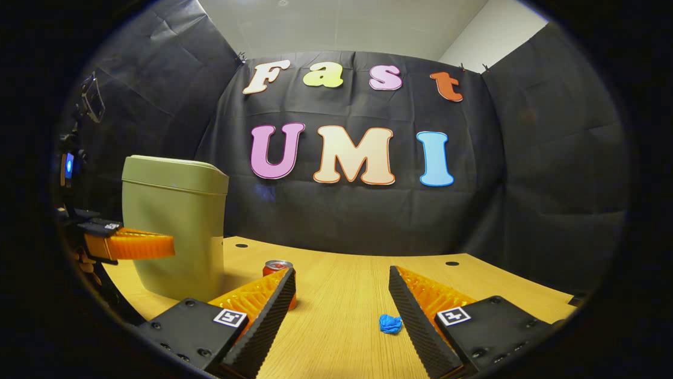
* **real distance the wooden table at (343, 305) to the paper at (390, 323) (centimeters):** 14.0
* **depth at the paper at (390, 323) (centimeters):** 23.3
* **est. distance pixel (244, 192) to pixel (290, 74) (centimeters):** 88.0
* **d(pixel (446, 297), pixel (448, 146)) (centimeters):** 92.5
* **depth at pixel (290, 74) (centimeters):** 100.1
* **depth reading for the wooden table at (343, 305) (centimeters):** 34.7
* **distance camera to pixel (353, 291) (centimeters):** 41.8
